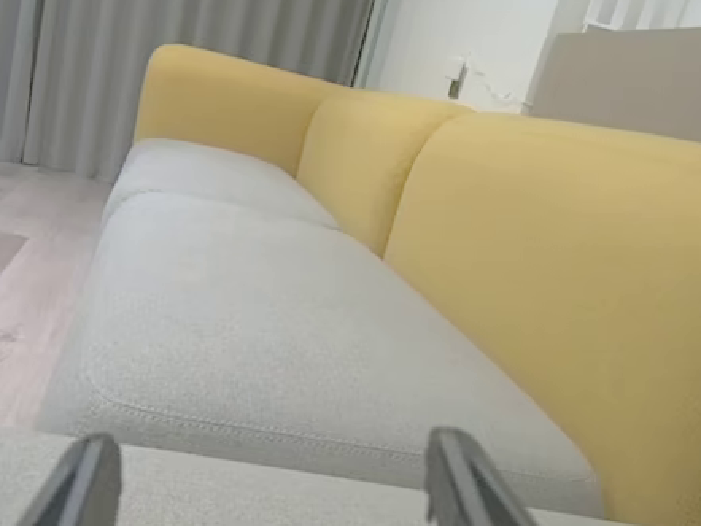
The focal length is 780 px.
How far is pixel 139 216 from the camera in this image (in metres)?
1.37

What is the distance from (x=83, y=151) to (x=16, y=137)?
29.9 centimetres

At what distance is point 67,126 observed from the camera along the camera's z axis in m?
3.55

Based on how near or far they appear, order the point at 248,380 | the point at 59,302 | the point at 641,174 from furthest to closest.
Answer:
1. the point at 59,302
2. the point at 641,174
3. the point at 248,380

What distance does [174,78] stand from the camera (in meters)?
2.86

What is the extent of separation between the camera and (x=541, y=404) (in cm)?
100.6

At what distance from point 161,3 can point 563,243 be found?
2.92 m

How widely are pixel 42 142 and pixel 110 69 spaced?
451mm

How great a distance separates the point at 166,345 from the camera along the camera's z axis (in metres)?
0.75

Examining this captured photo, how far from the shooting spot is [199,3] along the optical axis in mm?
3591

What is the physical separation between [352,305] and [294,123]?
75.50 inches

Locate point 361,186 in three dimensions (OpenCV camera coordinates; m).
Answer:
(0.023, -0.185, 2.018)

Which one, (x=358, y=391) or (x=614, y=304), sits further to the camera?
(x=614, y=304)

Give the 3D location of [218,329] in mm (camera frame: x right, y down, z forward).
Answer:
(-138, 69, 808)

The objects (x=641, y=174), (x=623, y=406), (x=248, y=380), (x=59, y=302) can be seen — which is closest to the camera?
(x=248, y=380)

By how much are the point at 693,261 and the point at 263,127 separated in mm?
2215

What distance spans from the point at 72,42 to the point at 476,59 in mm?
1961

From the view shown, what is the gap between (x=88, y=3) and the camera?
3476 mm

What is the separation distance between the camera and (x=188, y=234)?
4.059 feet

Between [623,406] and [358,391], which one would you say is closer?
[358,391]

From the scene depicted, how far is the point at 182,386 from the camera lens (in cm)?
68.3

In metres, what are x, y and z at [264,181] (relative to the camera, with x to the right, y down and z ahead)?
(-0.247, -0.225, 2.261)

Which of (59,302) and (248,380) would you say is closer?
(248,380)
